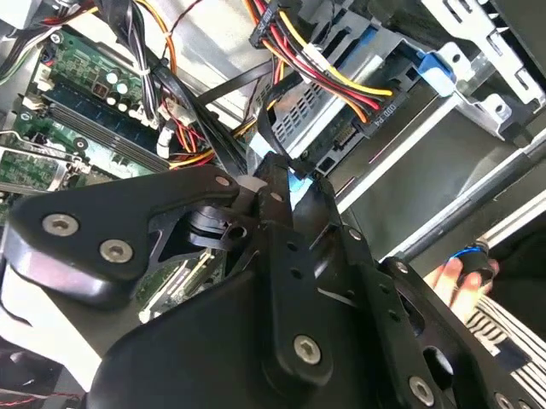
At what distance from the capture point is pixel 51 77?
0.255 m

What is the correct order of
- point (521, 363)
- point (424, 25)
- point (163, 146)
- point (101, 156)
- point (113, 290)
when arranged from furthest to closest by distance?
point (521, 363), point (101, 156), point (163, 146), point (424, 25), point (113, 290)

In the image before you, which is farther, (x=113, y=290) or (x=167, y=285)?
(x=167, y=285)

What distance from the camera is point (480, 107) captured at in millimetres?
157

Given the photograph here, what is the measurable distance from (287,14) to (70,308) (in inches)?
5.31

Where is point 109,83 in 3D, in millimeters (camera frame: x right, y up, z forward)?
(-125, 93, 260)

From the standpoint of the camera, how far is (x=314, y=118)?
166 millimetres

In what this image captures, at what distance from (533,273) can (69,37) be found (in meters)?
0.831

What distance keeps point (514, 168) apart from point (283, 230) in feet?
0.439

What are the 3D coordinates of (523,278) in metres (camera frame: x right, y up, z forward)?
(0.508, -0.152, 0.675)

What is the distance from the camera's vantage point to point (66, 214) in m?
0.070

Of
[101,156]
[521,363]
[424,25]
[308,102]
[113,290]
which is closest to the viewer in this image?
[113,290]

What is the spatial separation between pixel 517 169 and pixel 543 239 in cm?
66.5

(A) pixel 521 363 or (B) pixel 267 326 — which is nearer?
(B) pixel 267 326

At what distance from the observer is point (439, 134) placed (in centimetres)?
22.5

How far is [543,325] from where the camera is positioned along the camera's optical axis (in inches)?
24.48

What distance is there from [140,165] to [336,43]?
203mm

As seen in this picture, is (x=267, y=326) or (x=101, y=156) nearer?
(x=267, y=326)

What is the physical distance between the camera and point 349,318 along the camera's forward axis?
8.5cm

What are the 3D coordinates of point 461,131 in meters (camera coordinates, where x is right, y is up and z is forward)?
(0.117, 0.044, 0.206)

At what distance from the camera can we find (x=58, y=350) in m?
0.065

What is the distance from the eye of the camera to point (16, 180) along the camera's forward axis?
0.982 ft

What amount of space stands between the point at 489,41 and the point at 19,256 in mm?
159
